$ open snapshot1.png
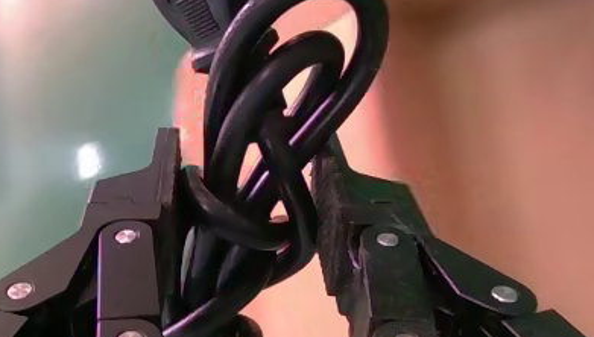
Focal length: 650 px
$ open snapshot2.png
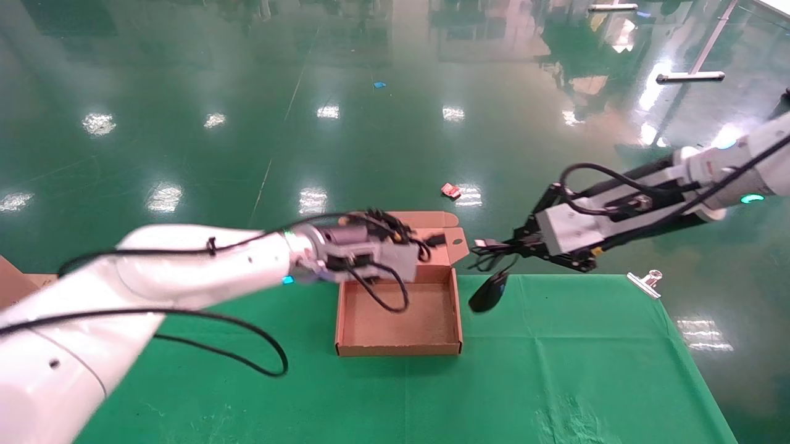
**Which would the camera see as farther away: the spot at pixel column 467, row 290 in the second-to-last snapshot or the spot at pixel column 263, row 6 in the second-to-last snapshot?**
That would be the spot at pixel column 263, row 6 in the second-to-last snapshot.

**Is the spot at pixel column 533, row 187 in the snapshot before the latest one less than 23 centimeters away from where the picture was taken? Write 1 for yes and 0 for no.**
0

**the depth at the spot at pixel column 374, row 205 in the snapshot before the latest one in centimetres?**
It's roughly 13.6 centimeters from the lens.

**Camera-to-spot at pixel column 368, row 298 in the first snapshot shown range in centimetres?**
Its depth is about 10.7 centimeters.

